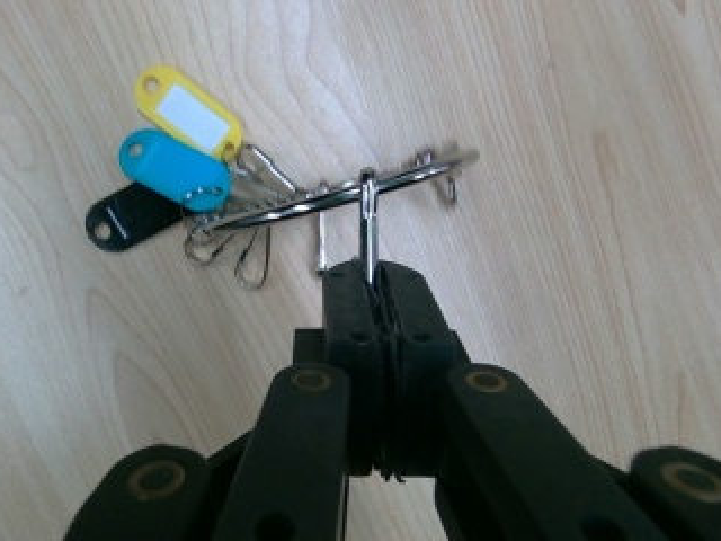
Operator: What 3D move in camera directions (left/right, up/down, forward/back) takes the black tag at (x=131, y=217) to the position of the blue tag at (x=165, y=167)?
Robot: right 1.6cm / up 1.8cm / back 0.7cm
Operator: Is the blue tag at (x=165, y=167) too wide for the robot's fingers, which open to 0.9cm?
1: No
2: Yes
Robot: 2
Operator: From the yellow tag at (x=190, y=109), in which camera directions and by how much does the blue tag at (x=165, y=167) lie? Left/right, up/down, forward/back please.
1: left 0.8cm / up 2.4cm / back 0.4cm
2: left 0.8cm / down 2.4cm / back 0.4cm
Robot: 2
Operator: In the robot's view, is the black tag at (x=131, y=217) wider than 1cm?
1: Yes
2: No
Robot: 1
